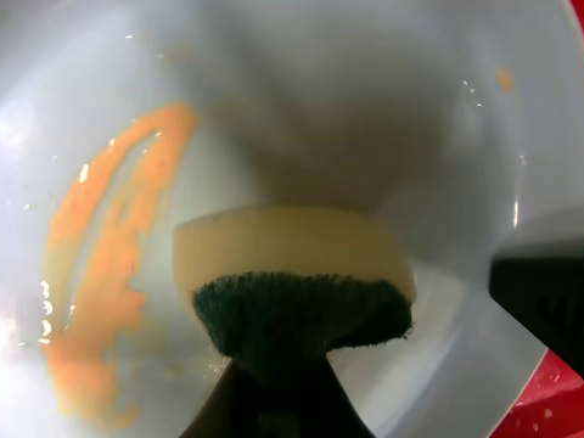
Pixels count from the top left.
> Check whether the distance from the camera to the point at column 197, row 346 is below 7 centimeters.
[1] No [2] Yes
[1]
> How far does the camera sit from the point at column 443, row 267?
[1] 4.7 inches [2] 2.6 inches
[1]
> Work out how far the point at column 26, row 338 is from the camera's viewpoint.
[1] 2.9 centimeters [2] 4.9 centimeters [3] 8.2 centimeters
[3]
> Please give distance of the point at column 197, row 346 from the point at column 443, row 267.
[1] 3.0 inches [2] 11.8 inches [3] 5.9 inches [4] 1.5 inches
[1]
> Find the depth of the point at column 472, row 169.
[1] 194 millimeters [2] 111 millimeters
[2]
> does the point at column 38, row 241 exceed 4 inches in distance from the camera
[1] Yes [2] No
[2]
